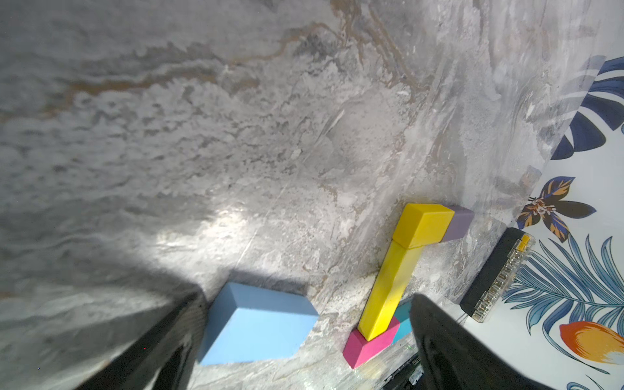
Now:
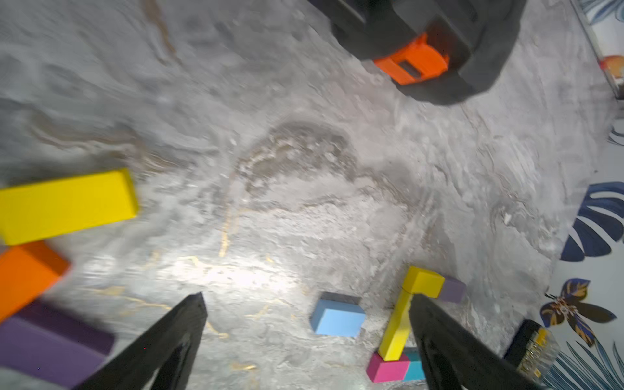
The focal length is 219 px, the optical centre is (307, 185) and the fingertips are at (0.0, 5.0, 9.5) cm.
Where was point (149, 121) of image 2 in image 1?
out of view
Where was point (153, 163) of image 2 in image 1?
out of view
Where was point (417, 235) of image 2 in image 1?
[422, 151]
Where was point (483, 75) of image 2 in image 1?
out of view
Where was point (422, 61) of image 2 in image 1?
out of view
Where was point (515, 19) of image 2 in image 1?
out of view
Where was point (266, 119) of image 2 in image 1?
out of view
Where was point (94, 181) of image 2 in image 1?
out of view
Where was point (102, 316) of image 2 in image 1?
out of view
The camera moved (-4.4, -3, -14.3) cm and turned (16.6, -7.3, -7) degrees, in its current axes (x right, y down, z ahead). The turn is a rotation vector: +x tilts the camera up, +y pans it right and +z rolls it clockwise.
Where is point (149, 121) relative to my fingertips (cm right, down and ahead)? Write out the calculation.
In image 1: out of view, so can't triangulate
Depth ≈ 14.7 cm
Right of the camera ≈ -10.6 cm
Down from the camera ≈ -4.0 cm
From the fingertips = (right, down, depth) − fingertips = (-10.6, -4.0, 14.7) − (0.0, 5.0, 9.5) = (-10.6, -9.0, 5.2) cm
Would the fingertips close on that exact spot? no
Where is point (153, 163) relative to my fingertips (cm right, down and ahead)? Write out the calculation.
In image 1: out of view, so can't triangulate
Depth ≈ 15.2 cm
Right of the camera = (x − centre x) × depth ÷ focal length = (153 − 307) × 15.2 ÷ 219 = -10.7 cm
Down from the camera = (y − centre y) × depth ÷ focal length = (163 − 185) × 15.2 ÷ 219 = -1.5 cm
From the fingertips = (right, down, depth) − fingertips = (-10.7, -1.5, 15.2) − (0.0, 5.0, 9.5) = (-10.7, -6.5, 5.7) cm
Would the fingertips close on that exact spot? no
